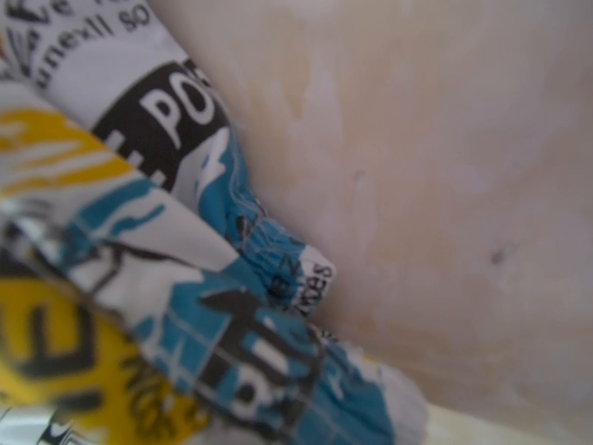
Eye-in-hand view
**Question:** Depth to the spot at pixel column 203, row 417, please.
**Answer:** 4.3 centimetres

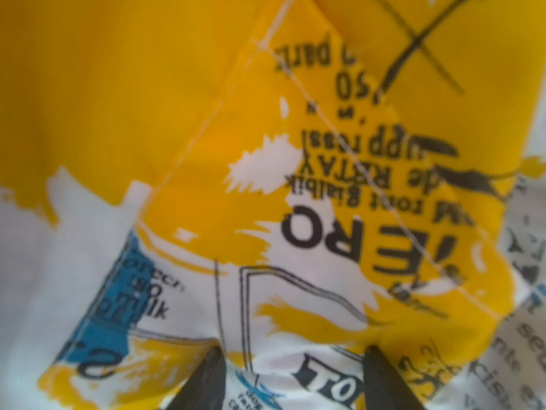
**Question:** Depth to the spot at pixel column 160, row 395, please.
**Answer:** 9.7 centimetres

